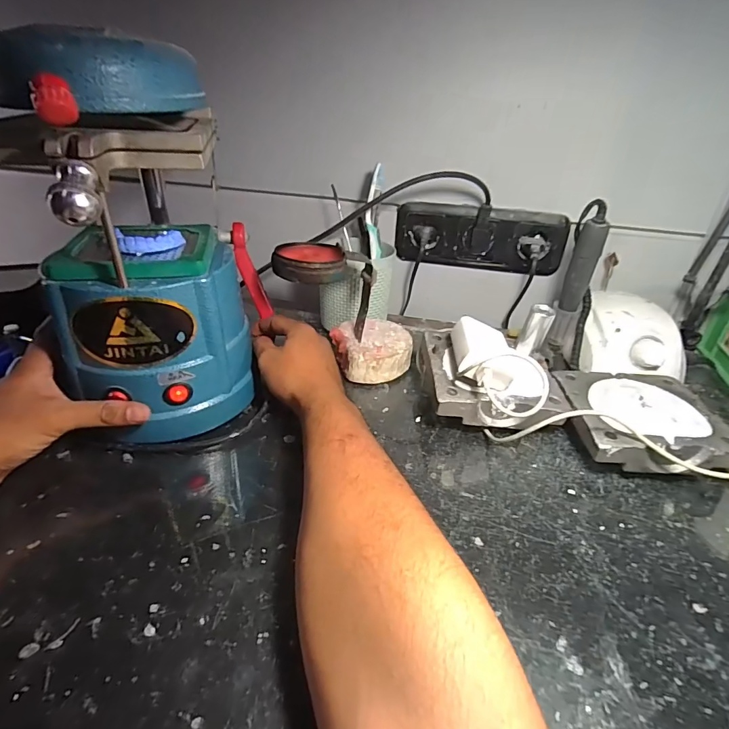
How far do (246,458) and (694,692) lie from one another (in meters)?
0.331

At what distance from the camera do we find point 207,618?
257 millimetres

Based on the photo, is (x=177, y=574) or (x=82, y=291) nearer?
(x=177, y=574)

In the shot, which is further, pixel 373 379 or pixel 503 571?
pixel 373 379

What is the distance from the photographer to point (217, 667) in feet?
0.773

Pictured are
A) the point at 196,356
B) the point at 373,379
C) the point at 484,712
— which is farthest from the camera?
the point at 373,379

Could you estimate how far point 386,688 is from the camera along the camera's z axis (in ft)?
0.574

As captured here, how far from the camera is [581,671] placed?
242 mm

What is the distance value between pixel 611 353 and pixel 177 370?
1.442ft

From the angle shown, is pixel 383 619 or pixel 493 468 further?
pixel 493 468

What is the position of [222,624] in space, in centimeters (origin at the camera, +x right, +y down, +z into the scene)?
(-8.5, 15.5, 25.5)

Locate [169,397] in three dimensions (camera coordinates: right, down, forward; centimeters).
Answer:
(-16.0, 2.7, 35.1)

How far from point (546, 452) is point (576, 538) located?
92mm

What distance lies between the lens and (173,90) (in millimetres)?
279

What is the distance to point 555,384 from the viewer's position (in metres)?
0.421

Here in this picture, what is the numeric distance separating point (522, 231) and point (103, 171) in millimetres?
479

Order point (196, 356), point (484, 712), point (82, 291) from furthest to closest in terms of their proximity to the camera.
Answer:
point (196, 356), point (82, 291), point (484, 712)

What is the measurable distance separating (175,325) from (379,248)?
0.275m

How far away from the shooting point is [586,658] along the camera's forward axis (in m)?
0.248

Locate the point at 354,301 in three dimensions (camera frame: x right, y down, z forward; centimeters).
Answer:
(-1.2, -7.6, 51.6)

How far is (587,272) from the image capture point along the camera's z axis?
1.566 ft

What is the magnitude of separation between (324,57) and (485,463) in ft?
3.241

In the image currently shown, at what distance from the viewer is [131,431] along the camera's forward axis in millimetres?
362
